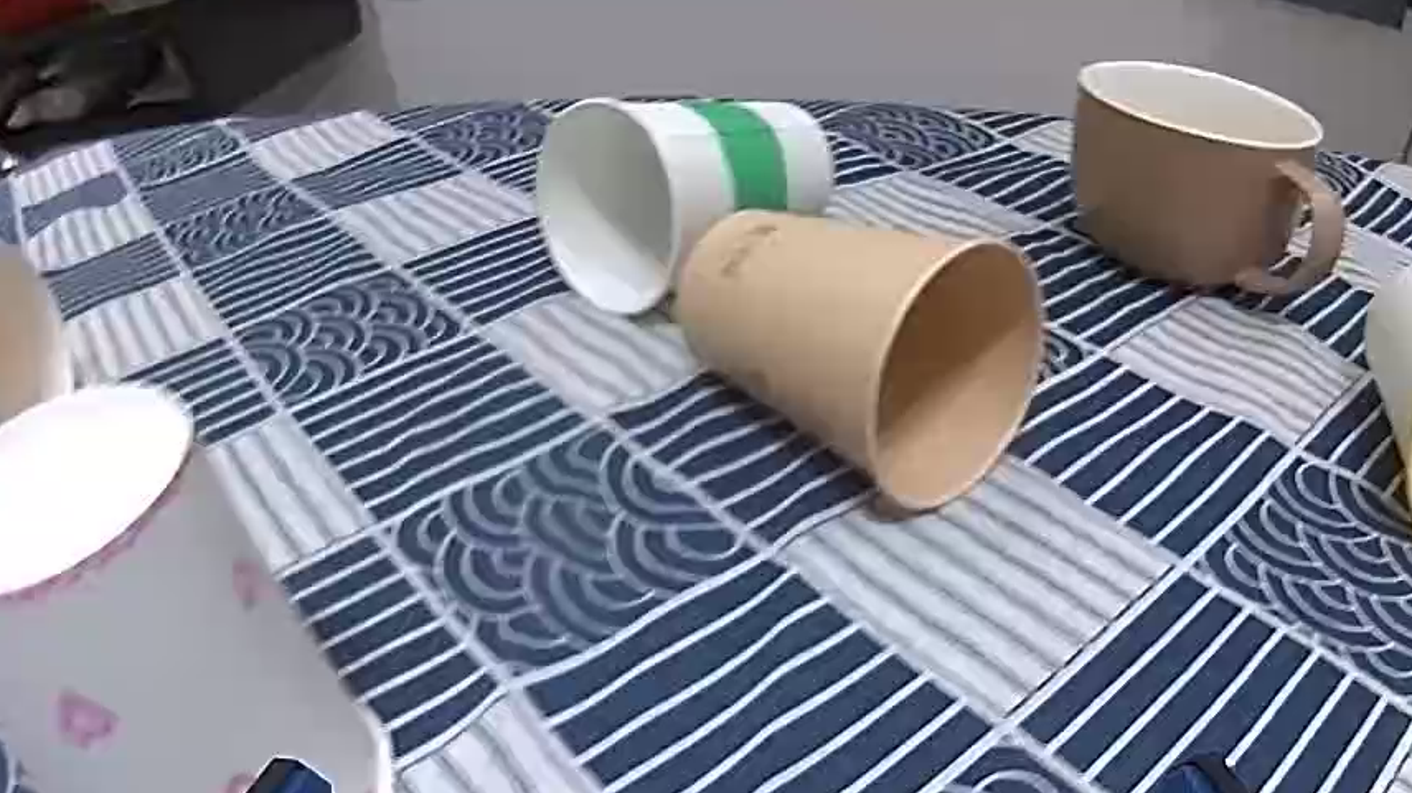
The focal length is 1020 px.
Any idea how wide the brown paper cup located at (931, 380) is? 57mm.
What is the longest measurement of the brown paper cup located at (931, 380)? 97mm.
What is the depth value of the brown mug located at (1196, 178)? 318mm.
